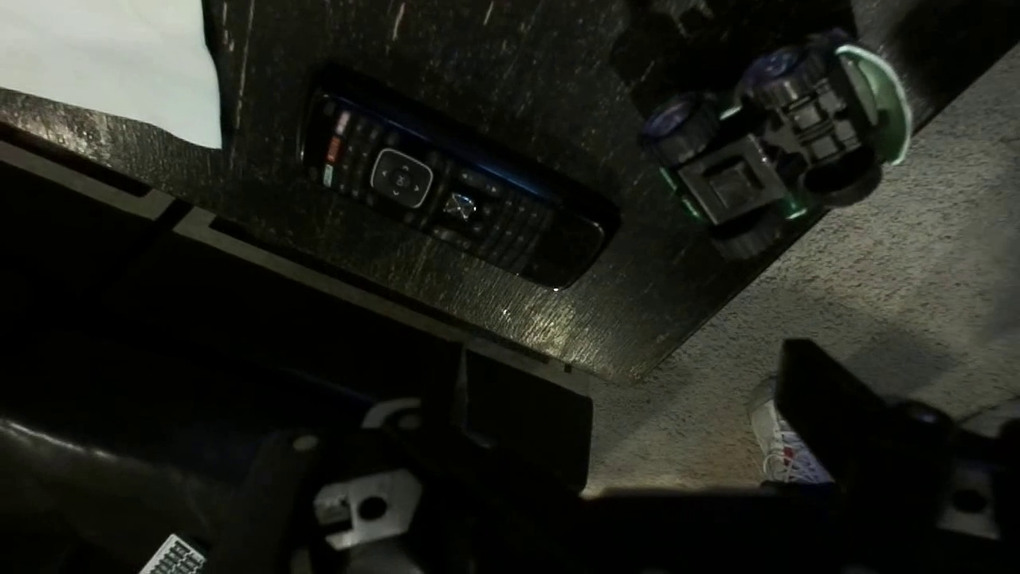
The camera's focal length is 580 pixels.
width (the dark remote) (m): 0.053
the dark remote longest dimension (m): 0.146
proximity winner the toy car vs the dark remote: toy car
